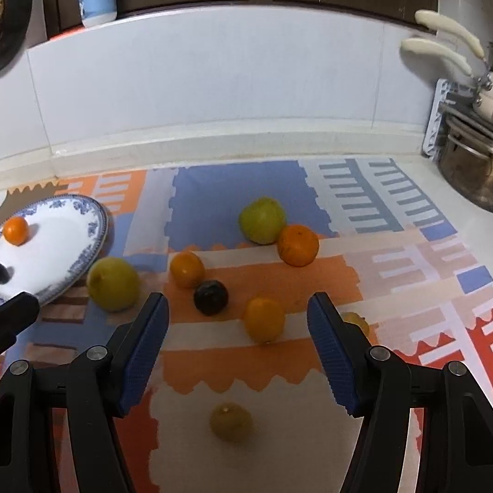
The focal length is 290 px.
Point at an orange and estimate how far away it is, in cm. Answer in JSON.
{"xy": [296, 241], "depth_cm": 25.9}
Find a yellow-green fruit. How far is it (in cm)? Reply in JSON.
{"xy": [114, 281], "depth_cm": 21.2}
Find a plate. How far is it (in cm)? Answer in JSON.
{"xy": [68, 226], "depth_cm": 32.4}
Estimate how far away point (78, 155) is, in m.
0.423
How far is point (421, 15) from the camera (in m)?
0.278
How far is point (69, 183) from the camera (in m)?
0.411
